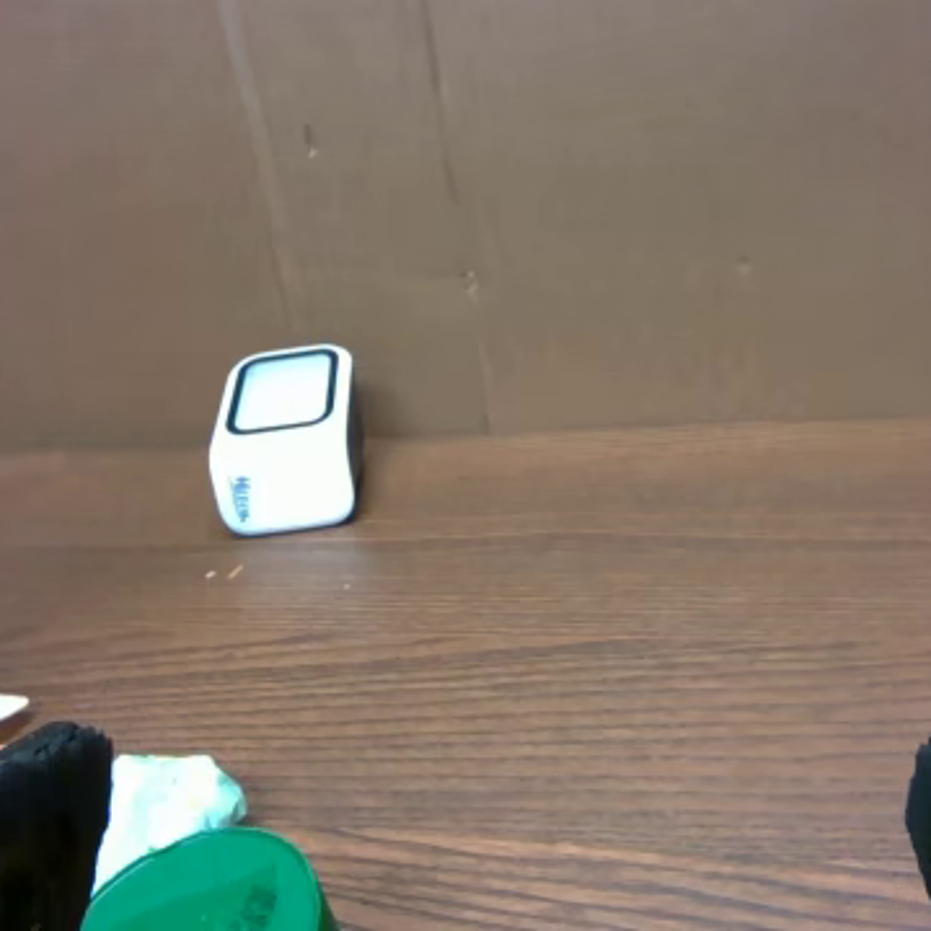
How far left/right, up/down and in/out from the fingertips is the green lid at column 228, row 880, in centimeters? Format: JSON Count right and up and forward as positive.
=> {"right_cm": -7.2, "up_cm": -11.1, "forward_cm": 7.4}
